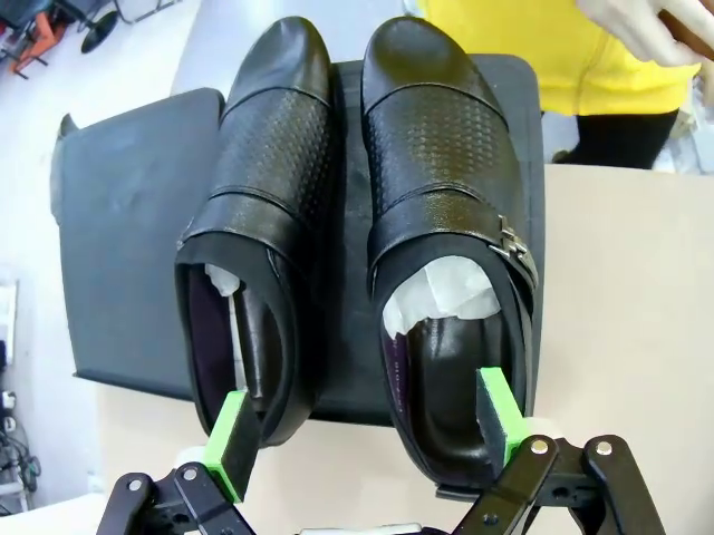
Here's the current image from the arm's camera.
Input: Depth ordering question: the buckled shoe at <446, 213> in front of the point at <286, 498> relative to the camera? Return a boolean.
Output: true
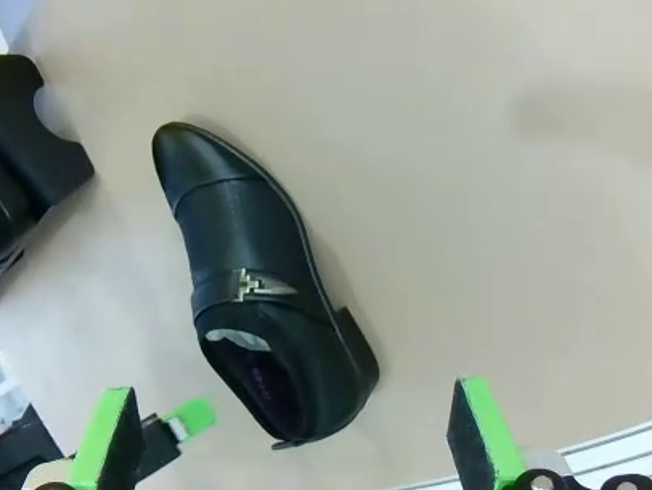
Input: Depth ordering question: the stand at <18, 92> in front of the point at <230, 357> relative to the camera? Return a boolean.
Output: false
